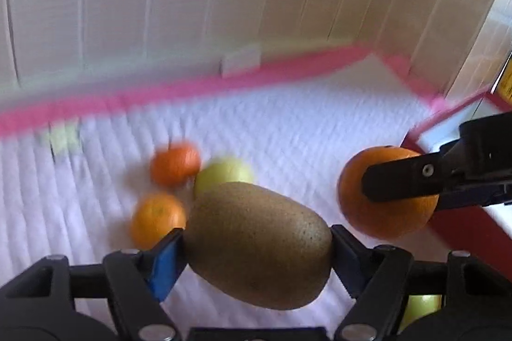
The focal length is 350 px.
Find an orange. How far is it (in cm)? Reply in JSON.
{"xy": [159, 212], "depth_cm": 21.7}
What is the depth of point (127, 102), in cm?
32.5
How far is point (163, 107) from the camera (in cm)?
33.3
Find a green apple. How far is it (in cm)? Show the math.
Location: (221, 170)
Endpoints: (195, 180), (249, 167)
Span in the image = sqrt((249 - 195)^2 + (180 - 167)^2) = 56 px
Physical span: about 4.1 cm
Distance from the camera = focal length * physical span / span in the image = 350 * 4.1 / 56 = 25.6 cm
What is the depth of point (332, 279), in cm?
23.7
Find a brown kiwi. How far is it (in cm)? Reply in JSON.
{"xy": [251, 241], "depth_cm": 12.1}
